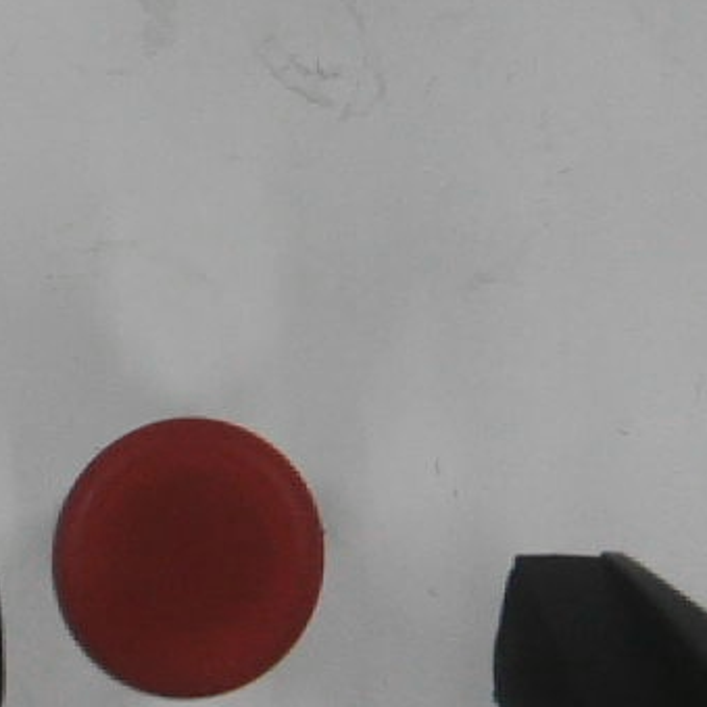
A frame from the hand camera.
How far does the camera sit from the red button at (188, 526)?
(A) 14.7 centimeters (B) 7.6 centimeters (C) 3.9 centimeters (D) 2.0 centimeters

(A)

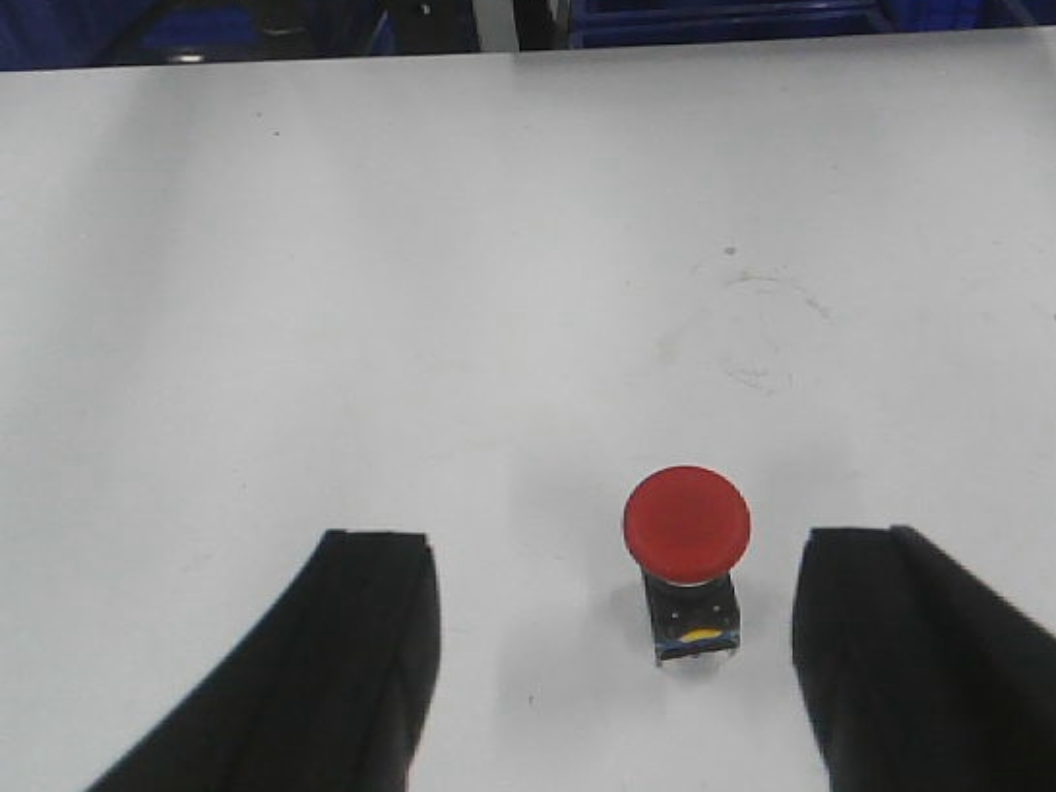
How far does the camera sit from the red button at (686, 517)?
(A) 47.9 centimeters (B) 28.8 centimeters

(B)

